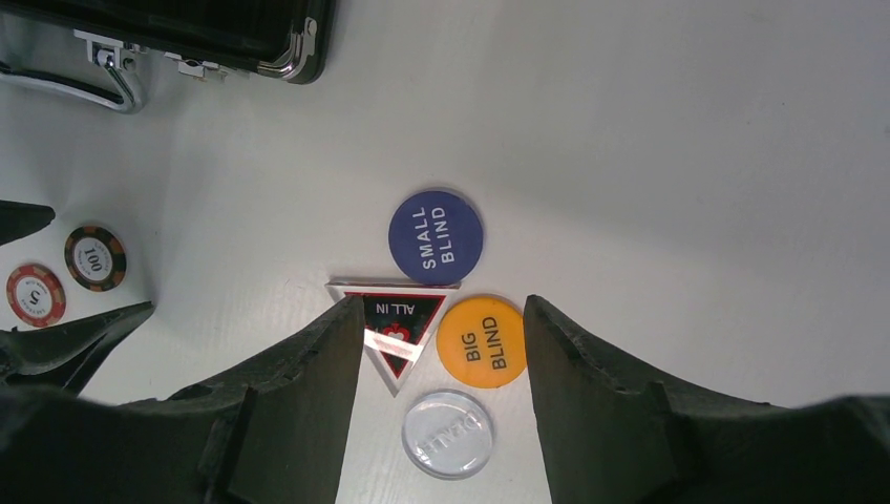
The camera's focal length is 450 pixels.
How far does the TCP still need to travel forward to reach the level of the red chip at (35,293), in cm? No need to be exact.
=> 7 centimetres
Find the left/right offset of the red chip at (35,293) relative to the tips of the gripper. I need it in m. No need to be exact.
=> left 0.26 metres
